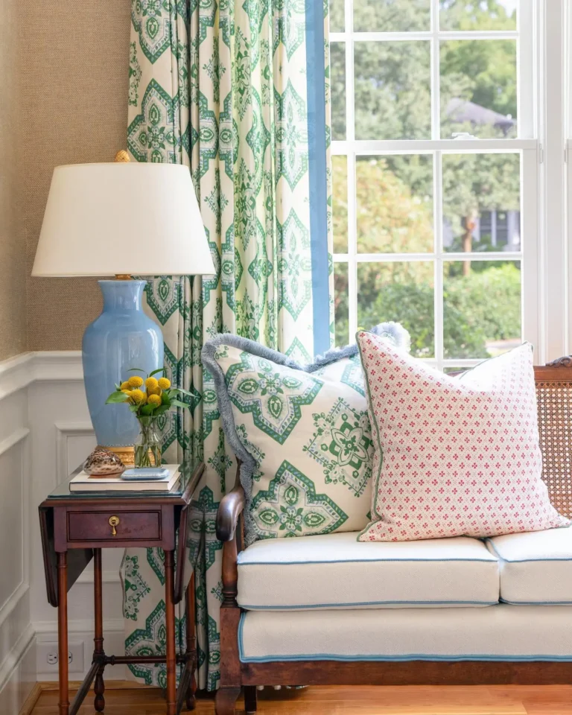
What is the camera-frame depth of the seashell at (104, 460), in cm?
213.3
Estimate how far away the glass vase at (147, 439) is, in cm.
215.2
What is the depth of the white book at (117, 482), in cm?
207.0
